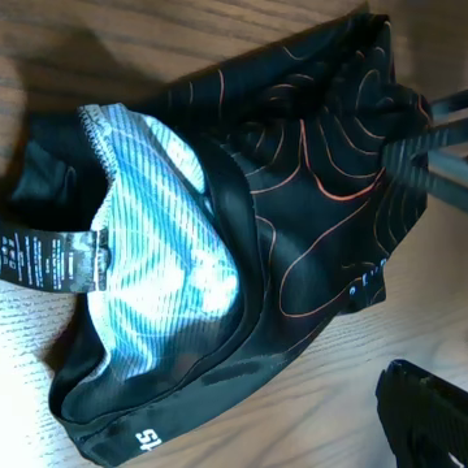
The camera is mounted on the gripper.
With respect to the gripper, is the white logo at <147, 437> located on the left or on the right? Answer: left
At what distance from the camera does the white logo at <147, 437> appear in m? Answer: about 0.202 m
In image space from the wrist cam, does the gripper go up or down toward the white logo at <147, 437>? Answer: down
